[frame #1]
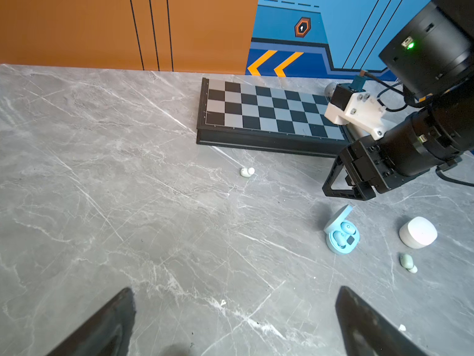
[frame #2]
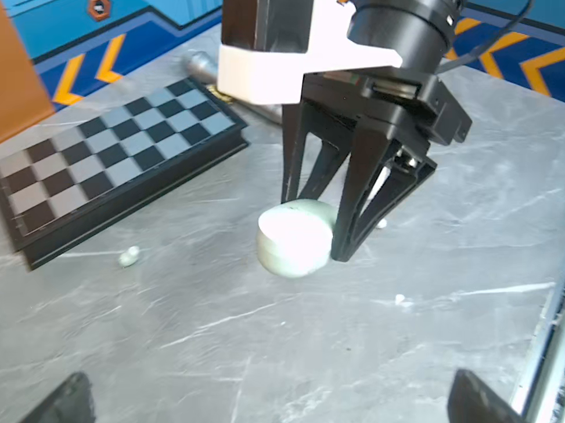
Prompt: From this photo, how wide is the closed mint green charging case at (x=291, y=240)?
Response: 4.3cm

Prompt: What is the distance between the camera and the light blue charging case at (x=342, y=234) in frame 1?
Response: 31.9cm

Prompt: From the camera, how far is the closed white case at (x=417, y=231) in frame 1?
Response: 34.3cm

